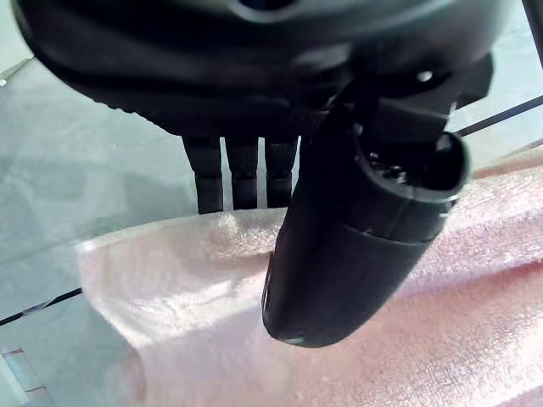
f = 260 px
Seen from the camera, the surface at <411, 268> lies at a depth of 6 centimetres.
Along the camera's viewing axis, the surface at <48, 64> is 5 centimetres out.
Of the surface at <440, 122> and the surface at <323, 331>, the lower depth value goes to the surface at <440, 122>.
